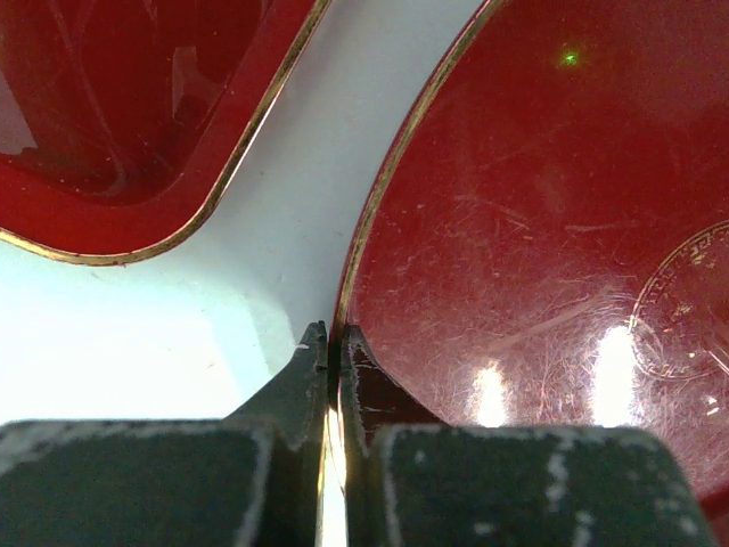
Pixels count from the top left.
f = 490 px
1. Along the viewing direction, how far away is the square red tray @ 119,127?
About 11.9 cm.
2. Along the viewing direction, how far away is the round red plate @ 540,205?
About 14.6 cm.
3. Along the viewing direction, how far away is the point at 141,74?
About 11.6 cm.
4. Along the viewing direction, how far away is the point at 526,245?
About 14.9 cm.
5. Along the viewing direction, how far away is the point at 621,80?
About 13.7 cm.
6. Along the viewing direction, how far away is the point at 688,448?
About 21.1 cm.
